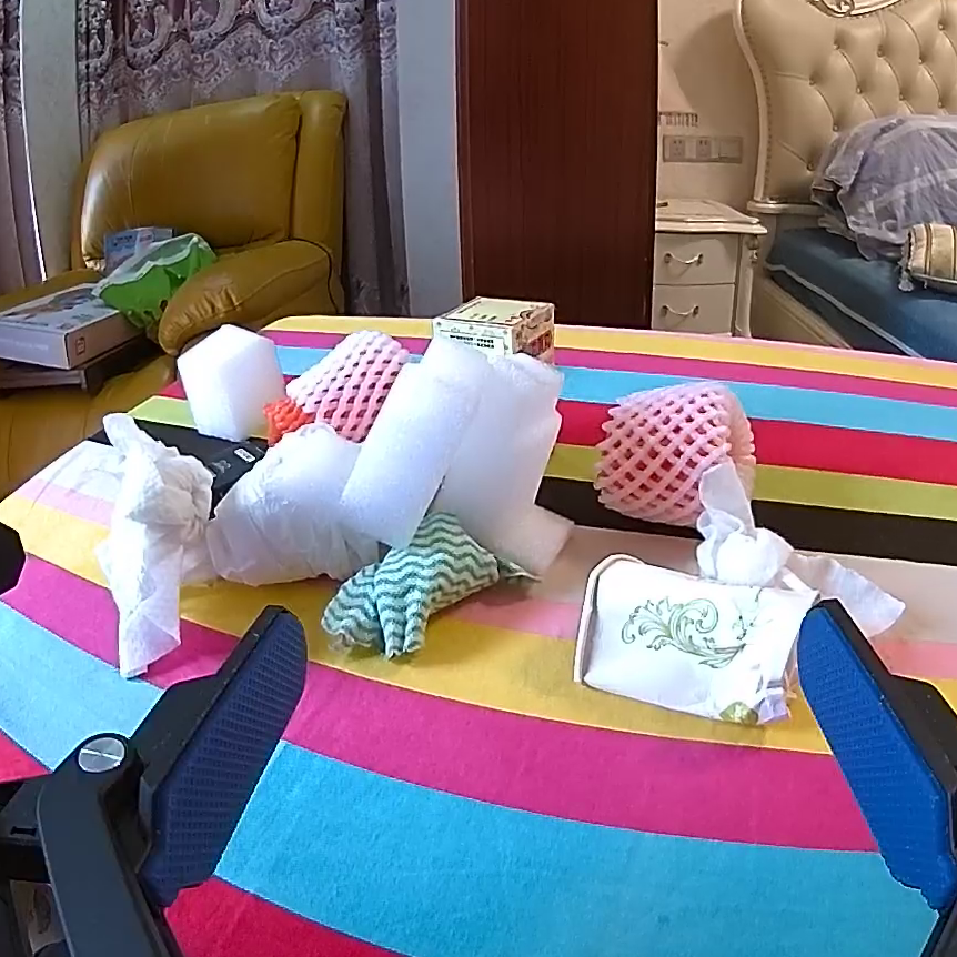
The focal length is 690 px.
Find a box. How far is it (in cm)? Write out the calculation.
Position in the image: (496, 323)
Opposite edges: (438, 317), (553, 333)
Size in pixels = √((553 − 438)² + (333 − 317)²) = 116 px
Physical size ≈ 6.4 cm
Distance = focal length × physical size / size in pixels = 690 × 6.4 / 116 = 38.1 cm
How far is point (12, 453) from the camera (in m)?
1.052
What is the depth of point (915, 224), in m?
1.497
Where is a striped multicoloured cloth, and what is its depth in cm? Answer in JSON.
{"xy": [484, 869], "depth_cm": 18.7}
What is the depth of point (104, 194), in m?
1.505
